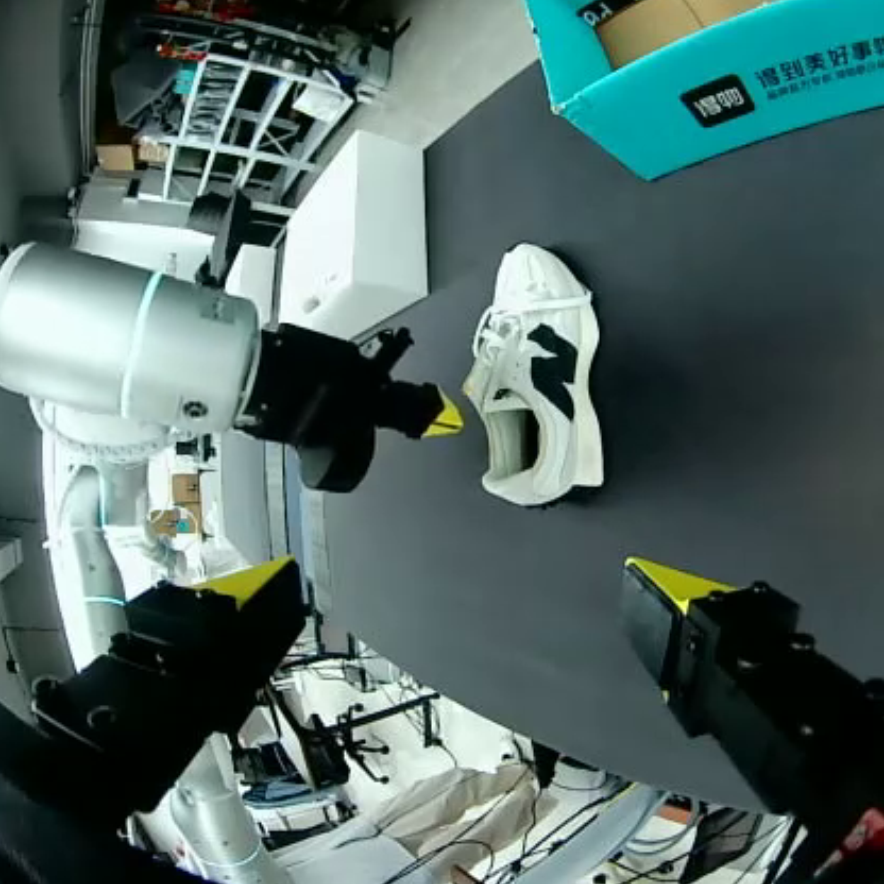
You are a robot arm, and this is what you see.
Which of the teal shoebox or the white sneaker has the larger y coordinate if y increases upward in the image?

The teal shoebox.

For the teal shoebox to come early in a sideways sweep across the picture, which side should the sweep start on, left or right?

Right.

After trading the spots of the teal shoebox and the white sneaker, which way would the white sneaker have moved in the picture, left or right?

Right.

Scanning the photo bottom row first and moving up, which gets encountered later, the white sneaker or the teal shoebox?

The teal shoebox.

